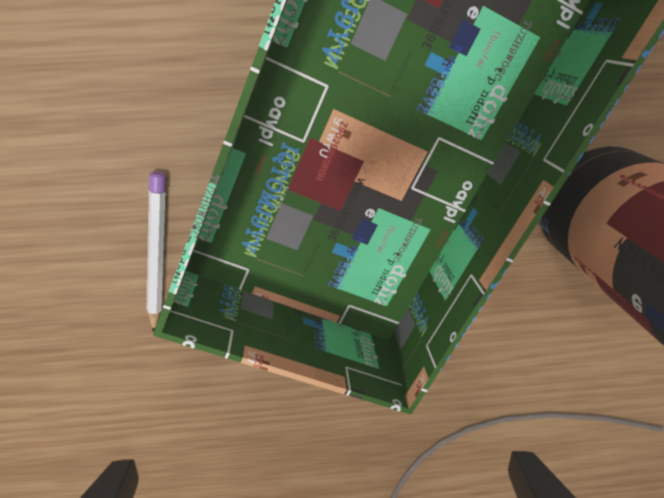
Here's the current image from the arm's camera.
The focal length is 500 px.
Between the pencil located at (x=155, y=244) and the spot at pixel (x=482, y=312), the lens is nearest to the pencil located at (x=155, y=244).
The bin located at (x=392, y=179) is at a depth of 27.0 cm.
Relative to the camera, the spot at pixel (x=142, y=401) sits at a depth of 32.5 cm.
From where the picture was taken, the spot at pixel (x=471, y=292) is about 24.4 cm away.
